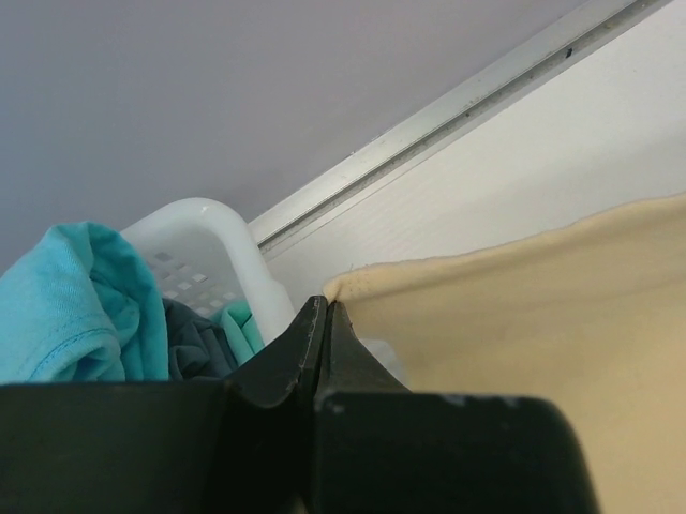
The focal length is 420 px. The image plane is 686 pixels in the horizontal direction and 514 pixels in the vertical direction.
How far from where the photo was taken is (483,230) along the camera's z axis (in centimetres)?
25.6

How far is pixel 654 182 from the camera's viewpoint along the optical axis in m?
0.23

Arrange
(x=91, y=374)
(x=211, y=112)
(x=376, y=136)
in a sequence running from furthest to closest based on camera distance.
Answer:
1. (x=376, y=136)
2. (x=211, y=112)
3. (x=91, y=374)

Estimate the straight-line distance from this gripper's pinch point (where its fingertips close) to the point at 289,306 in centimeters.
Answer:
3.1

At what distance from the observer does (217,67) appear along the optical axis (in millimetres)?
197

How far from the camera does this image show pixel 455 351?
0.22 m

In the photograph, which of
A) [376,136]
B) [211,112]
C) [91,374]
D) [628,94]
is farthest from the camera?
[376,136]

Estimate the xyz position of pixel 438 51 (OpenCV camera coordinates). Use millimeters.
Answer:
(60, -129, 257)

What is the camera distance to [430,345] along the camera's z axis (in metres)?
0.22

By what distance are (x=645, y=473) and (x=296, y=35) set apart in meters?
0.27

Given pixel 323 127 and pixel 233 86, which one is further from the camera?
pixel 323 127

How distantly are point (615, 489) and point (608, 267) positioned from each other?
111 mm

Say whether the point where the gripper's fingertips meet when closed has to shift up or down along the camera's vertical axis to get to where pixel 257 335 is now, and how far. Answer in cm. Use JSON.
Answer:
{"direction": "down", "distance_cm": 2.5}

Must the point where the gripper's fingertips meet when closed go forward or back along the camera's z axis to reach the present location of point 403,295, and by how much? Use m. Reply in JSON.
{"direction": "forward", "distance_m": 0.047}

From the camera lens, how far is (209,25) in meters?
0.18

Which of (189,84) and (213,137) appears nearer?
(189,84)

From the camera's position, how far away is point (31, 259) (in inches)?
6.08

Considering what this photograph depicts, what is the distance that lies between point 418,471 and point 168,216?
19.4cm

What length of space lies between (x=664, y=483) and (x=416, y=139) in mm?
241

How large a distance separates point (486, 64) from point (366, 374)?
0.904 feet

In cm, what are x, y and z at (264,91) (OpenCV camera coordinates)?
(-4.1, -9.1, 22.4)

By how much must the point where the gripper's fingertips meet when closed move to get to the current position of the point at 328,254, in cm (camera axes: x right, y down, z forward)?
(-0.3, -2.2, 13.6)

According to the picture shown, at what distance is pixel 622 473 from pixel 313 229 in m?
0.22

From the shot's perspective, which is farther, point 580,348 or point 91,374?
point 580,348

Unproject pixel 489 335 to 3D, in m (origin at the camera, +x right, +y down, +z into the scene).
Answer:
(0.077, 0.038, 0.218)

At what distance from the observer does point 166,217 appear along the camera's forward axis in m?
0.20

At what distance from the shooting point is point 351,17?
206 millimetres
